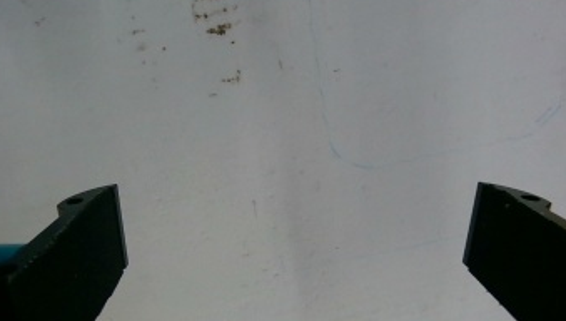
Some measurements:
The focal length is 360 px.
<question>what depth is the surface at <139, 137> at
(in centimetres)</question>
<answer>25.5 cm</answer>
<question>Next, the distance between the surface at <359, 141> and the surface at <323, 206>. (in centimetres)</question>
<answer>5.6 cm</answer>
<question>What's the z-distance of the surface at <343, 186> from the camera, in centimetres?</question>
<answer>28.0 cm</answer>
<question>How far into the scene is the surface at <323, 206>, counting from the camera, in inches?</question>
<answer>11.1 in</answer>
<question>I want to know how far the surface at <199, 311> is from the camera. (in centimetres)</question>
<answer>29.2 cm</answer>
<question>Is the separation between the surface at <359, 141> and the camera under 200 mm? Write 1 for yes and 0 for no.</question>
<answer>0</answer>
